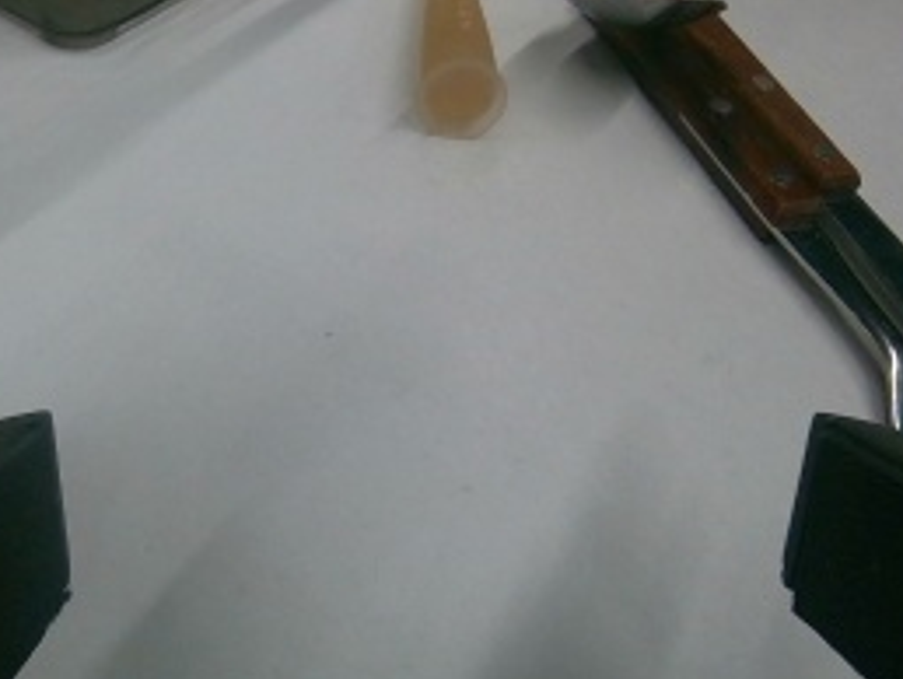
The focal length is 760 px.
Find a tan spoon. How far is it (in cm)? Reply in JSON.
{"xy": [463, 96], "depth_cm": 17.6}
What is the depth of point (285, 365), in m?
0.14
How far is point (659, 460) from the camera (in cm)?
13.9
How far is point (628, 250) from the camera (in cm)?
16.9
